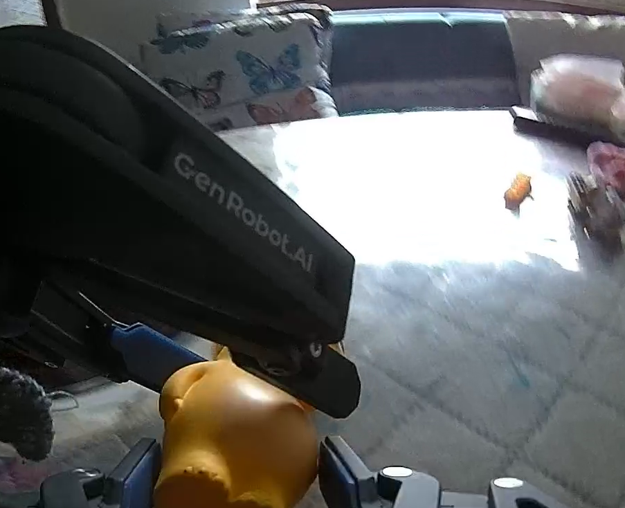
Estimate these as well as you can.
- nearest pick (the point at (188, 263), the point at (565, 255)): the point at (188, 263)
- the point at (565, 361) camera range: 9.4 inches
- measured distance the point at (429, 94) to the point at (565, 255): 65.0 inches
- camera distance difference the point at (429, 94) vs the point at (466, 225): 57.8 inches
